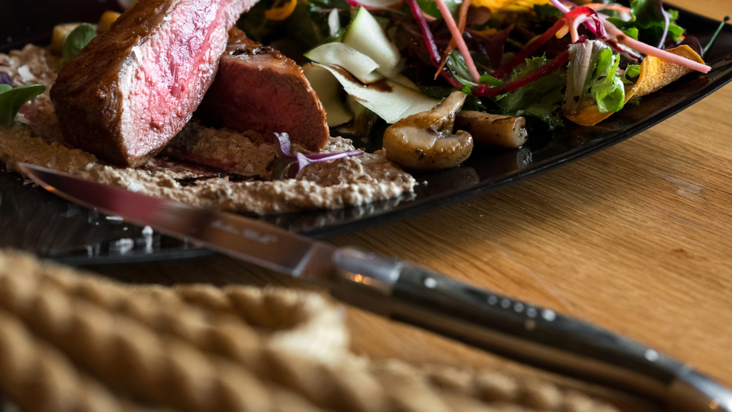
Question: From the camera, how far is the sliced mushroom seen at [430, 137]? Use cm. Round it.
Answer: 54

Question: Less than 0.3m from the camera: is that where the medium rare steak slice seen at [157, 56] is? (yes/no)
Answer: no

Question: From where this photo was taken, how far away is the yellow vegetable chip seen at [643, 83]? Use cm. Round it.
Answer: 56

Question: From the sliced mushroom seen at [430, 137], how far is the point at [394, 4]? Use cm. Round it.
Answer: 9

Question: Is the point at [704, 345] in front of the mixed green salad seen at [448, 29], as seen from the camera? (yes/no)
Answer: yes

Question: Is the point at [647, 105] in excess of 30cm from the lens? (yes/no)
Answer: yes

